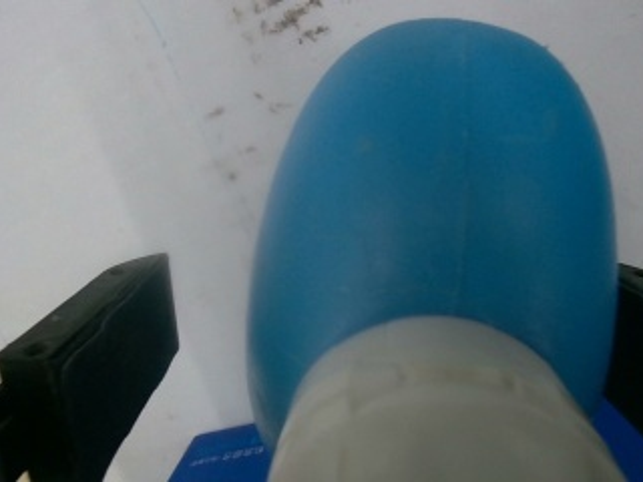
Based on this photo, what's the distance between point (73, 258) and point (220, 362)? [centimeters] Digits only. 10.4
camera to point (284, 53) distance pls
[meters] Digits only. 0.202
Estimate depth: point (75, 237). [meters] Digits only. 0.246
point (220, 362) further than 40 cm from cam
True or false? false
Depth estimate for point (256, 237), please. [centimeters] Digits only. 23.2
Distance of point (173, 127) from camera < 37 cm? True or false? true
